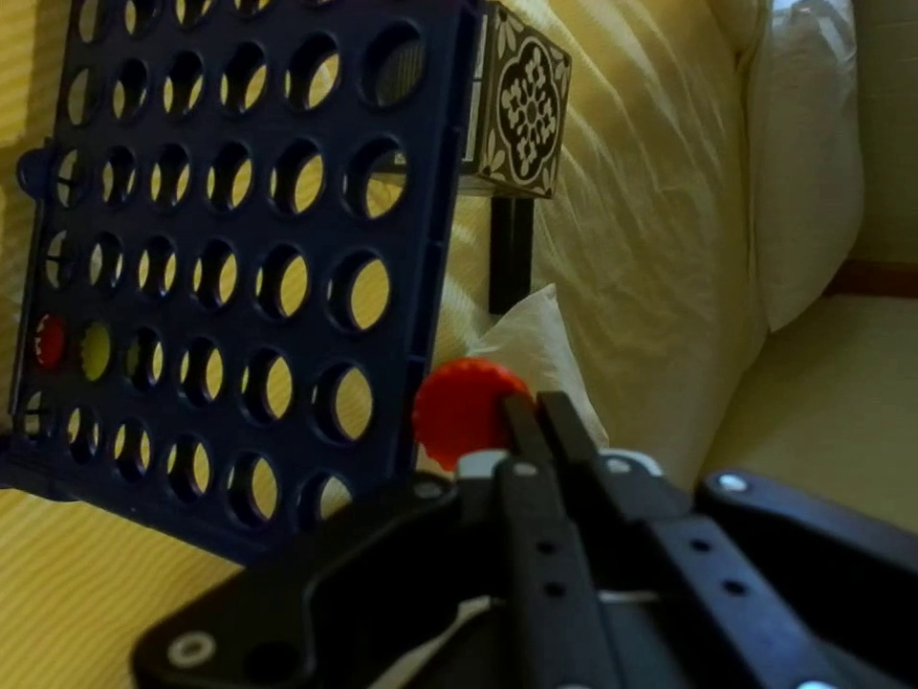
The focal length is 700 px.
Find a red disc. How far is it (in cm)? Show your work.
Position in the image: (51, 328)
Endpoints: (50, 315), (50, 368)
Apparent size = 368 - 315 = 53 px
Physical size: about 2.3 cm
Distance = focal length * physical size / apparent size = 700 * 2.3 / 53 = 30.4 cm
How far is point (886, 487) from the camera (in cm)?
129.8
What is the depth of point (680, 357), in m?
1.21
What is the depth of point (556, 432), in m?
0.14
